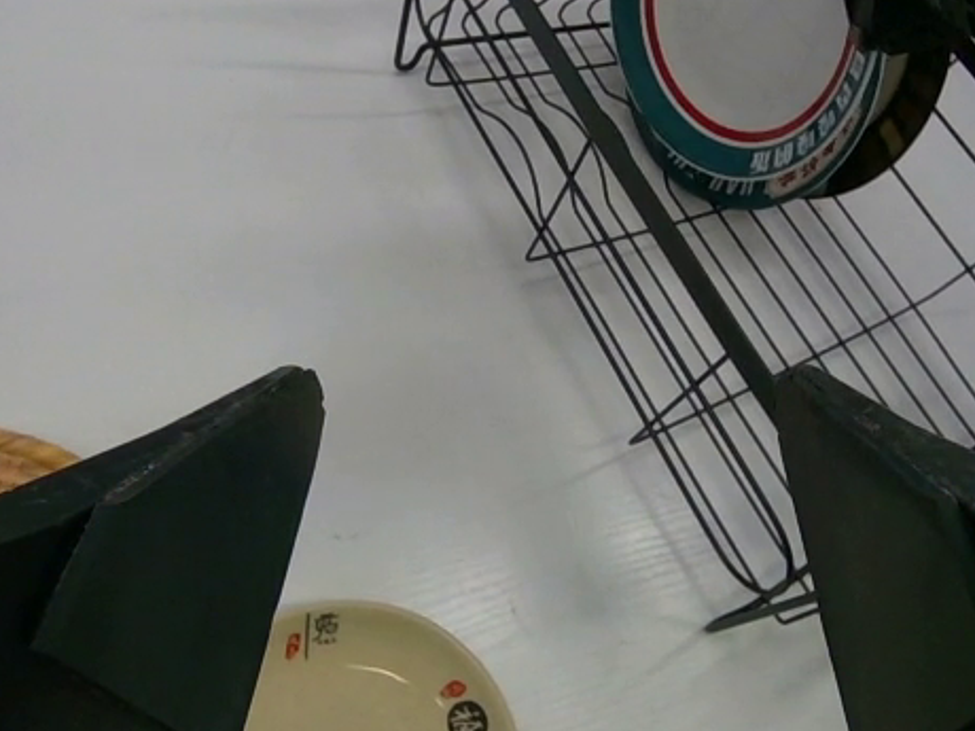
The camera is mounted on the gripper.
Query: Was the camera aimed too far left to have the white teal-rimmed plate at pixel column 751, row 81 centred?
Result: Yes
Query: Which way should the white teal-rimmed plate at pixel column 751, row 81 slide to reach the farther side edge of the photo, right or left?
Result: Left
